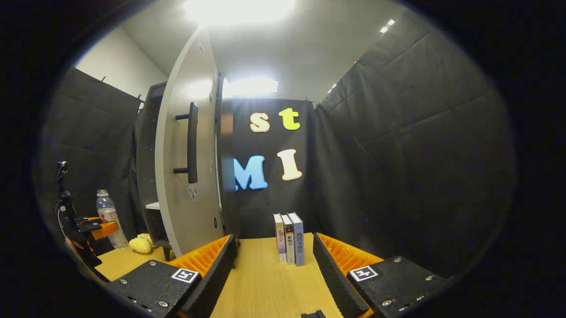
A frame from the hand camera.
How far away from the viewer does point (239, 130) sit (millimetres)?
1309mm
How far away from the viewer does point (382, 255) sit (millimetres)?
575mm
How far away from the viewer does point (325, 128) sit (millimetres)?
1298mm
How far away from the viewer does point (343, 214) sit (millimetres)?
987mm
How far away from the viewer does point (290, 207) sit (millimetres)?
1169mm
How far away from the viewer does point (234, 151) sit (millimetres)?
1259mm
